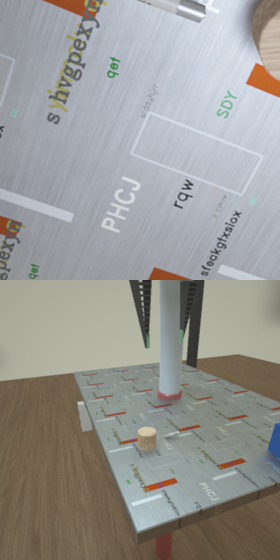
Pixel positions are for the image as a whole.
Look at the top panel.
1. At what distance from the camera does the battery @ (166, 0) appear?
0.327 m
2. If I'm looking through this camera, how far away is the surface at (138, 33)?
0.347 m
3. In this picture, how far from the camera is the surface at (133, 61)?
0.355 m
4. I'd like the distance from the camera to the surface at (126, 63).
0.355 m
5. Could you estimate how far the surface at (89, 42) is from the camera?
0.351 m
6. Does the surface at (38, 28) lie farther from the camera than the surface at (118, 268)?
nope
7. What's the z-distance of the surface at (65, 177) from the camera?
0.392 m
